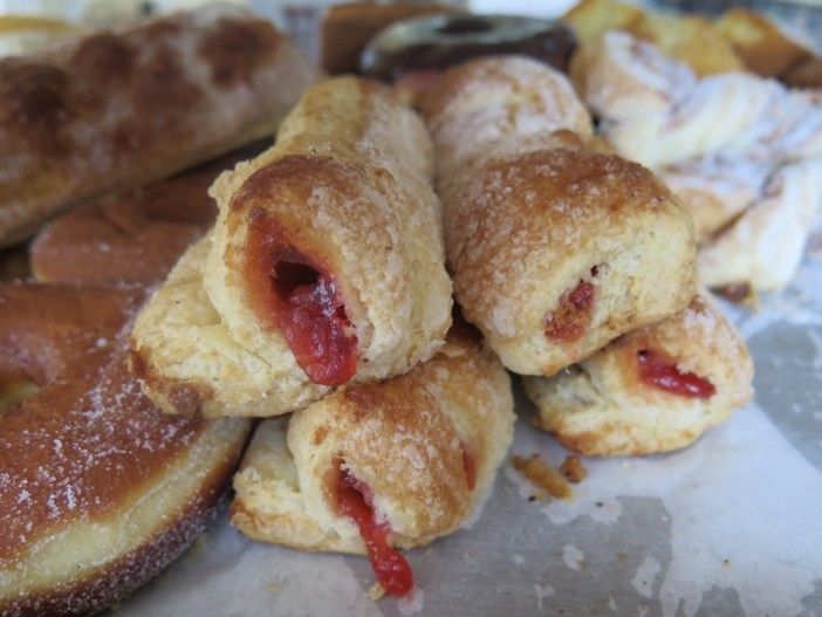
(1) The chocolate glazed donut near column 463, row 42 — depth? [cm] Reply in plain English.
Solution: 42.6 cm.
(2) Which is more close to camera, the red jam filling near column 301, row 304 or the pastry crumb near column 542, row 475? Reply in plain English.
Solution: The red jam filling.
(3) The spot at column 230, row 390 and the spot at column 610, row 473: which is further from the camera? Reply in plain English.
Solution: It would be the spot at column 610, row 473.
